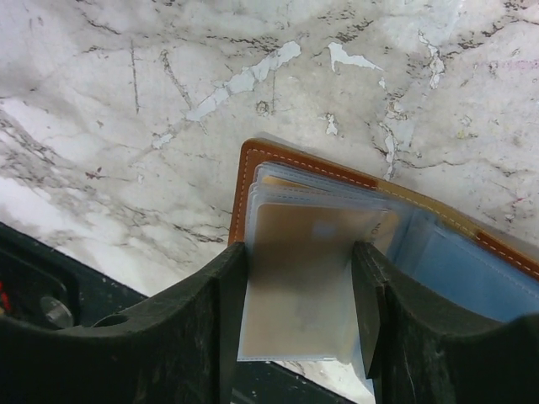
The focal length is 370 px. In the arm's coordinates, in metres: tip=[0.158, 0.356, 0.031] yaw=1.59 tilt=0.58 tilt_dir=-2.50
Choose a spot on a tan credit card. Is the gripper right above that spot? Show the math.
Tan credit card: at (299, 309)
Going straight down, the gripper lands at: (301, 249)
Gap right in the image ≈ 0.000 m
Gap up in the image ≈ -0.028 m
Image right, in the arm's axes = (cos(yaw), sin(yaw)) = (cos(1.59), sin(1.59)) = (-0.019, 1.000)
Image up, in the arm's axes = (-sin(yaw), cos(yaw)) = (-1.000, -0.019)
Move = gap right · image right + gap up · image up = 0.000 · (-0.019, 1.000) + (-0.028) · (-1.000, -0.019) = (0.028, 0.001) m
New position = tip + move = (0.158, 0.356) + (0.028, 0.001) = (0.186, 0.357) m
Length of the move = √(0.028² + 0.001²) = 0.028 m
Lined up (within 0.02 m)? 0.028 ≥ 0.02, so no
